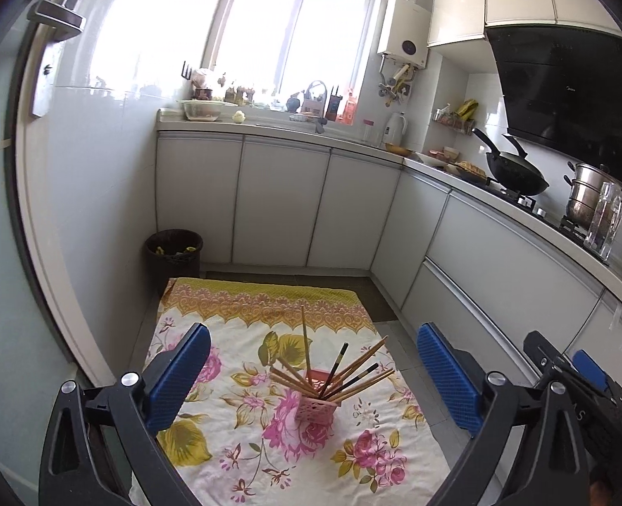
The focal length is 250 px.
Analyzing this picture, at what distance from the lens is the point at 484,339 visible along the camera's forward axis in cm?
70.4

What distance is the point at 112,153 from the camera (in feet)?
1.761

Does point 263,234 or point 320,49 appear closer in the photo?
point 263,234

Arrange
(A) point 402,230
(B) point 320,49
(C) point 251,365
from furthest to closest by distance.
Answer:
(B) point 320,49 > (A) point 402,230 > (C) point 251,365

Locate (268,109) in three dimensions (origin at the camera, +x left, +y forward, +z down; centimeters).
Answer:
(27.9, 144.0, -91.7)

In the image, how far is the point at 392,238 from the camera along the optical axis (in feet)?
4.328

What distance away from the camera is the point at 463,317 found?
81.2cm

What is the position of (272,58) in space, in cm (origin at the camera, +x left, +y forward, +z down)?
(26.9, 135.3, -132.6)

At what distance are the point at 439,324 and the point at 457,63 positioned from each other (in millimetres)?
1650

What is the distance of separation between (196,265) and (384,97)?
160.4cm

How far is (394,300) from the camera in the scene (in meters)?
1.269

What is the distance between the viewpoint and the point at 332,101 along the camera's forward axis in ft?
4.852

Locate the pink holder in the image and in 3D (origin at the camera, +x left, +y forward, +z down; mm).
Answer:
(315,411), at (-7, 411, 294)

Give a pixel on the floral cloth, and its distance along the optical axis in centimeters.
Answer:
[249,452], 35.0 centimeters

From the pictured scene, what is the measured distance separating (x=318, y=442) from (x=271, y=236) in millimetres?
1006

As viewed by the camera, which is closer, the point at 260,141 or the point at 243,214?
the point at 260,141

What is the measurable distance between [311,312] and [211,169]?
2.488 feet

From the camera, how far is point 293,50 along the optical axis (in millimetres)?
1349

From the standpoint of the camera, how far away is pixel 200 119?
105.4cm
